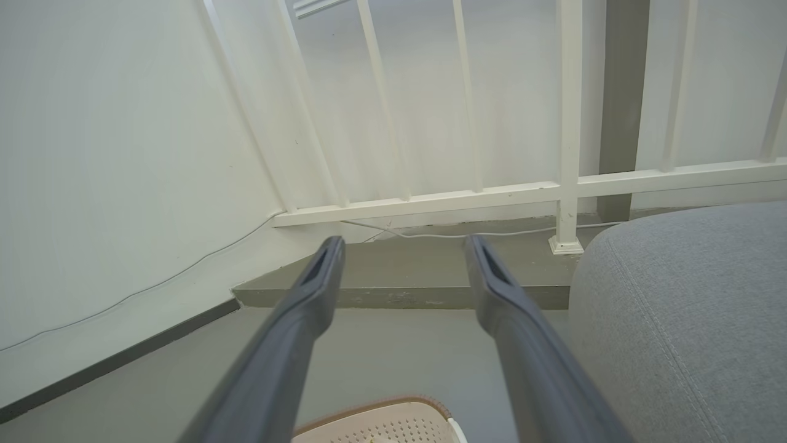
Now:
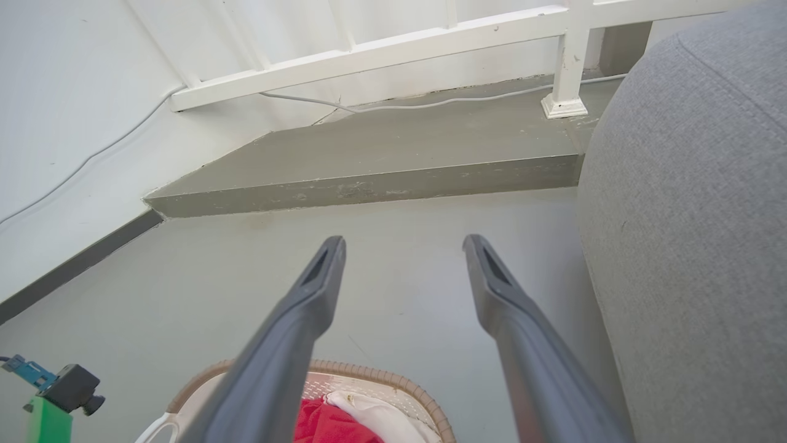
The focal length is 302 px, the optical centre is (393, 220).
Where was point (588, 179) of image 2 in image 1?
[573, 304]
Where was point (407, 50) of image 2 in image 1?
[447, 203]
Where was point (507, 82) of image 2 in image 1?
[523, 221]
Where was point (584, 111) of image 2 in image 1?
[581, 250]
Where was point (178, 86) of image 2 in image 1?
[280, 211]
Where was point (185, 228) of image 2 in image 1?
[258, 316]
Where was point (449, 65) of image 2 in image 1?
[477, 207]
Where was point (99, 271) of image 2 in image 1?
[183, 345]
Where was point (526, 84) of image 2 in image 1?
[538, 222]
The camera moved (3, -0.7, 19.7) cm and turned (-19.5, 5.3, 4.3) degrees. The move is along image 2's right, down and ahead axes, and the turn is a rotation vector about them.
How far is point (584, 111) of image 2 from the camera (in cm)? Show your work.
Match in image 1: (581, 250)
Lens distortion: small
Without the rotation = (581, 250) rotated by (19.5, -5.3, -4.3) degrees = (547, 134)
Disparity in x = 547 - 584 = -37 px
Pixels from centre = 547 - 393 = 154 px
Depth = (focal length × move right - pixels from centre × move ahead) / disparity = (302 × 3 - 154 × 19.7) / (-37) = (906 - 3033.8) / (-37) = -2127.8 / (-37) = 57.5 cm
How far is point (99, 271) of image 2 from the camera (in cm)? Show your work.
Match in image 1: (183, 345)
Lens distortion: too large to triangulate
Depth by eye ≈ 73.5 cm
